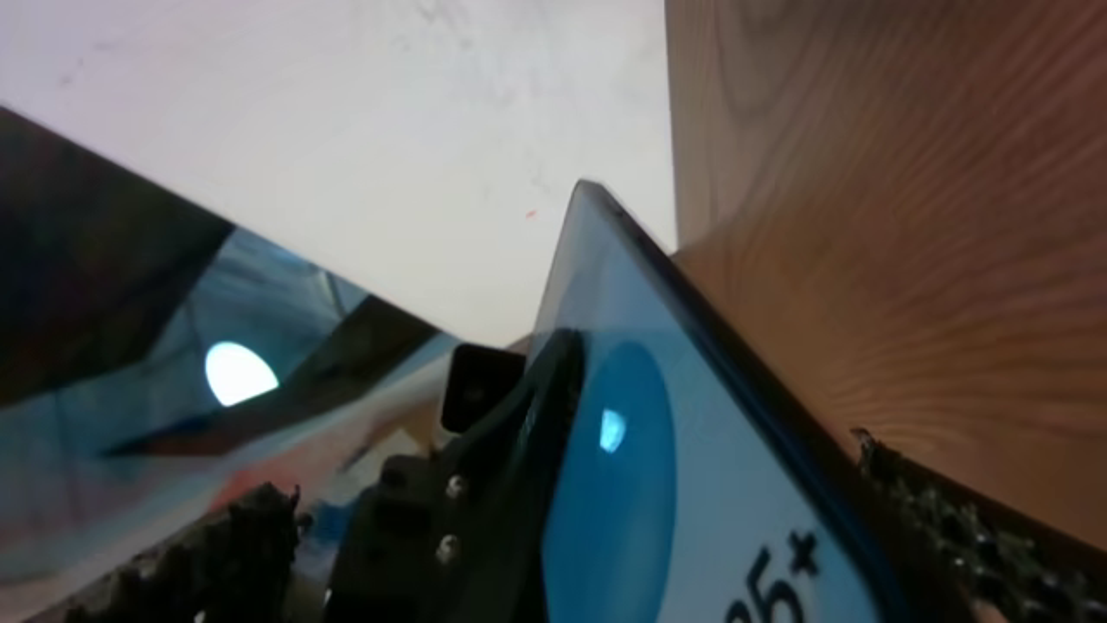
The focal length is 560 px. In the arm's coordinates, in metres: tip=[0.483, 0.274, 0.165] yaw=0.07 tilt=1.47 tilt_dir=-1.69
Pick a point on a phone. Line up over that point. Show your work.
Phone: at (720, 525)
Spot straight below the gripper: (608, 486)
Offset right in the image ≈ -0.006 m, ignoring height (the point only appears right of the landing spot because of the viewpoint)
Offset up in the image ≈ 0.029 m, ignoring height (the point only appears below the landing spot because of the viewpoint)
Image right, in the arm's axes = (cos(yaw), sin(yaw)) = (cos(0.07), sin(0.07)) = (0.998, 0.070)
Image up, in the arm's axes = (-sin(yaw), cos(yaw)) = (-0.070, 0.998)
Move = offset right · image right + offset up · image up = -0.006 · (0.998, 0.070) + 0.029 · (-0.070, 0.998) = (-0.008, 0.029) m
Goal = tip + move = (0.483, 0.274) + (-0.008, 0.029) = (0.475, 0.303) m
Length of the move = √((-0.008)² + 0.029²) = 0.030 m
Lined up already (within 0.02 m)? 0.030 ≥ 0.02, so no
